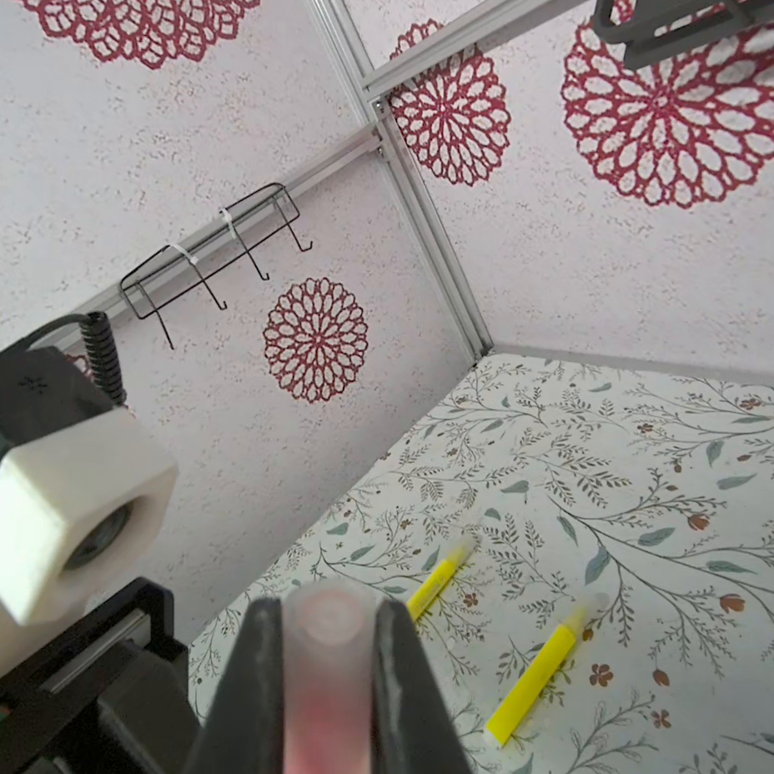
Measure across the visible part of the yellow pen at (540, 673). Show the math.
True size ≈ 13.1 cm
Edges: (493, 737), (598, 595)
Apparent size = √((598 - 493)² + (737 - 595)²) = 177 px
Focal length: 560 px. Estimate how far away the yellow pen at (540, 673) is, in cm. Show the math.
Depth = focal length × true size / apparent size = 560 × 13.1 / 177 = 41.4 cm
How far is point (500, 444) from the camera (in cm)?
67.7
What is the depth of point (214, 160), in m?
0.740
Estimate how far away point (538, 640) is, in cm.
45.1
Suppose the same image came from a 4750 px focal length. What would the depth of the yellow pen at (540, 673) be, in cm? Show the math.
Depth = focal length × true size / apparent size = 4750 × 13.1 / 177 = 351.6 cm
